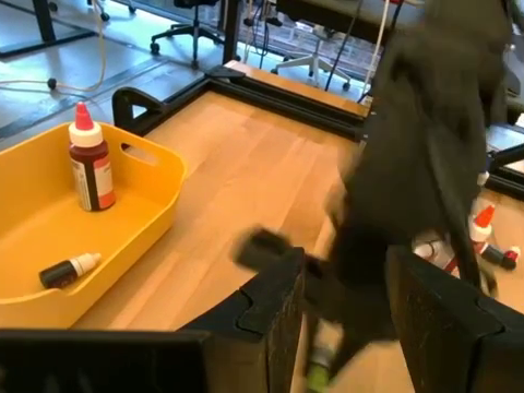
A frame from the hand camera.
> Tell me the distance from the viewpoint to the small vial near (60, 274). Answer in a sentence.
The small vial near (60, 274) has a depth from the camera of 307mm.
> Tell me the distance from the viewpoint to the red-capped bottle near (92, 176). Answer in a sentence.
The red-capped bottle near (92, 176) has a depth from the camera of 361mm.
> Tell me the distance from the viewpoint to the white cap near (85, 262). Answer in a sentence.
The white cap near (85, 262) has a depth from the camera of 324mm.
